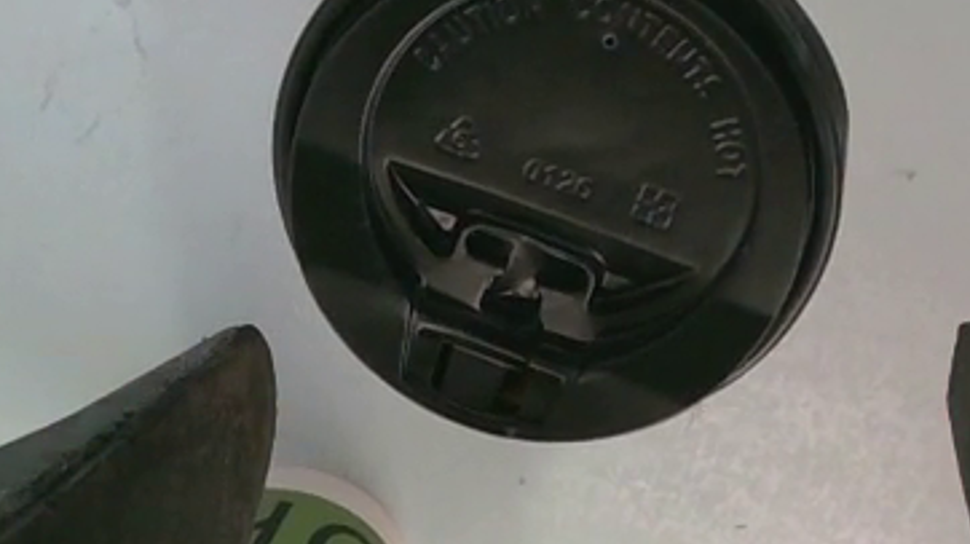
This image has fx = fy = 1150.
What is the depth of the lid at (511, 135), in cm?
17.3
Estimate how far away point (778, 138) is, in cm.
16.7
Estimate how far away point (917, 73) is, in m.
0.280
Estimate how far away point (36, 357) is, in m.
0.330
